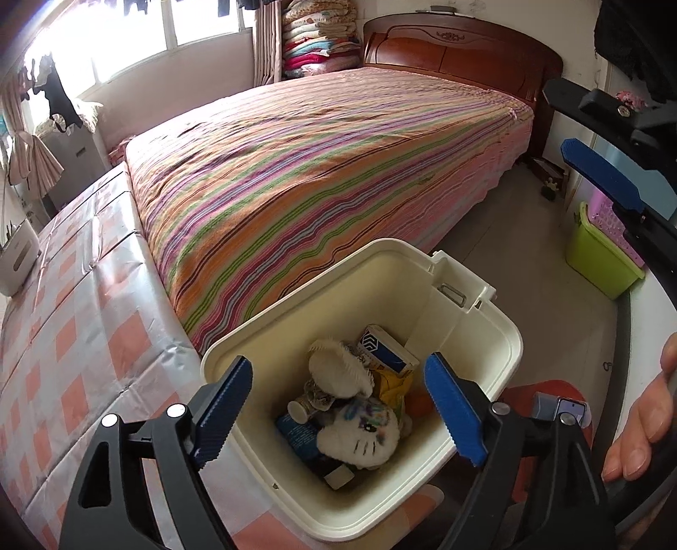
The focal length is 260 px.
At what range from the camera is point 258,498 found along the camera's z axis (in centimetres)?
11.7

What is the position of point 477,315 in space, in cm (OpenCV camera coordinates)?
(11.9, 2.4, 20.0)

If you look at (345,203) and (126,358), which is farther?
(345,203)

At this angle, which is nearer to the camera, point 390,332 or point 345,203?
point 390,332

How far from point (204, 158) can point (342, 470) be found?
0.564 meters

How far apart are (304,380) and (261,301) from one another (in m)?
0.121

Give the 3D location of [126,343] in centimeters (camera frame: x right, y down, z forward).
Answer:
(-20.8, 5.5, 18.7)

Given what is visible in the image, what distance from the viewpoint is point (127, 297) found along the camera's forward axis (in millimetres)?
223

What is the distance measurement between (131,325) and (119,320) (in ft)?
0.086

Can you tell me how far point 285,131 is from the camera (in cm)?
45.2

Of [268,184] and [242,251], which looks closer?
[242,251]

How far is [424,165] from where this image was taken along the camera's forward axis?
1.540 ft

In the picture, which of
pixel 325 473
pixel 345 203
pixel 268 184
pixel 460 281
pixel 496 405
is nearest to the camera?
pixel 496 405

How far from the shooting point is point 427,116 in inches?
21.75

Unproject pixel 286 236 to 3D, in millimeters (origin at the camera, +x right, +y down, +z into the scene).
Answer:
(-66, -65, 320)

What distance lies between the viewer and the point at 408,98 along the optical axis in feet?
2.322

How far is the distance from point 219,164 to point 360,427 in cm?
45.4

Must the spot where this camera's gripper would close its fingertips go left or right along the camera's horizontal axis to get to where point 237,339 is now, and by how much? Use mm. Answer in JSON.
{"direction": "left", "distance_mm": 77}

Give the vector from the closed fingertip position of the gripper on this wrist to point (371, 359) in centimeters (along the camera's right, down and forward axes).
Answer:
(4.0, 5.4, 17.8)

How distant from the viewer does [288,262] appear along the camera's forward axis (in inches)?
13.40

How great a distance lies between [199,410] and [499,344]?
211mm

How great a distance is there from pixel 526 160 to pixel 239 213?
6.388ft

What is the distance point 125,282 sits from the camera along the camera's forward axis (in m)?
0.239

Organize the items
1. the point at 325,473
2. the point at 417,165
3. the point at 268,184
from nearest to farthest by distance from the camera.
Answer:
the point at 325,473
the point at 268,184
the point at 417,165

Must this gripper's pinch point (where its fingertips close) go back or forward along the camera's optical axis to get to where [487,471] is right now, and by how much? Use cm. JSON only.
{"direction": "back", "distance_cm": 8.7}

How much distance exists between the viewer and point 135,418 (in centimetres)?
14.4

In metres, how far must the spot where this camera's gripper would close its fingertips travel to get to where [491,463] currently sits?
0.093
